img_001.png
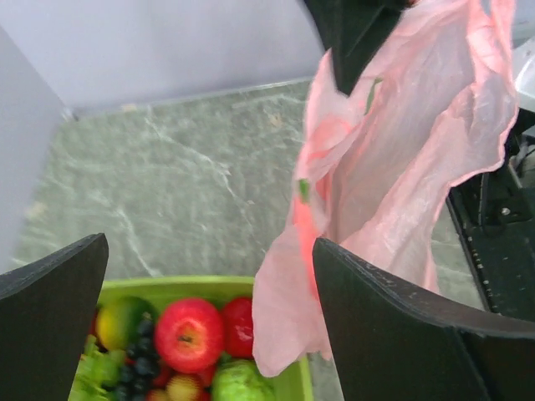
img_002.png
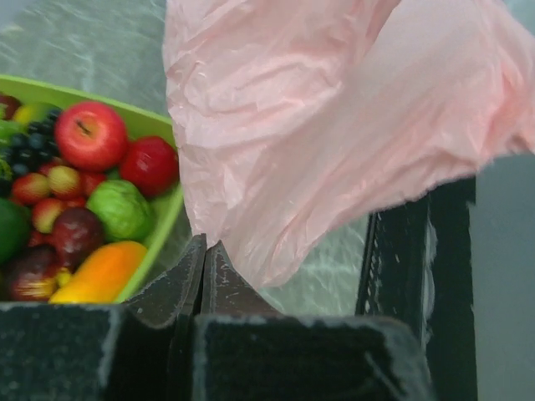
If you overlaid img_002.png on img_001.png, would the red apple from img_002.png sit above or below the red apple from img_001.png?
above

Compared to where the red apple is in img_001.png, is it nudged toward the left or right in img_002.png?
left

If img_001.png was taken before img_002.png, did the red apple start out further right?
yes

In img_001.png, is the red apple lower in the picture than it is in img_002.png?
yes

